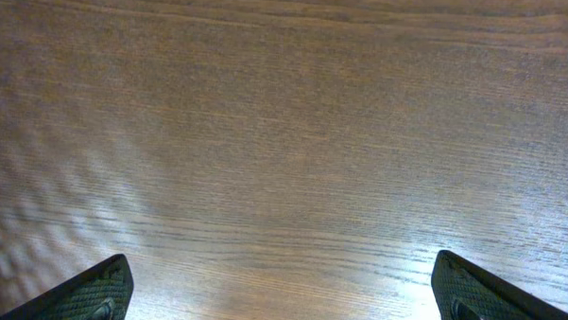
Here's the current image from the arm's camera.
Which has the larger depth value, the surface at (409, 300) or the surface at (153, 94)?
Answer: The surface at (409, 300)
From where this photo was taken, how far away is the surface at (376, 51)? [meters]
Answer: Roughly 0.168 metres
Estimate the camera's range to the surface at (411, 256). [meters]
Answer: Roughly 0.211 metres
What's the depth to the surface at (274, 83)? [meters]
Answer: Roughly 0.182 metres
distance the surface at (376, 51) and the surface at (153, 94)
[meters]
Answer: Roughly 0.138 metres
